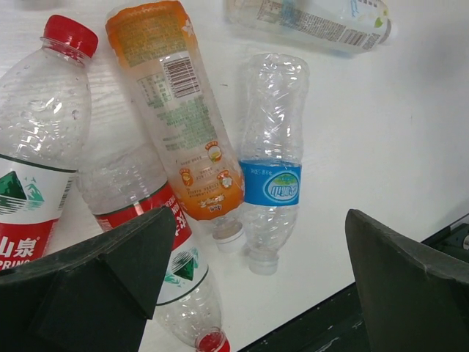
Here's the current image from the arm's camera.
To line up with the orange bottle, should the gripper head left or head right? Left
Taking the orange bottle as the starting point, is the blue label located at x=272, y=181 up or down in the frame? Down
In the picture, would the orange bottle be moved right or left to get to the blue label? Right
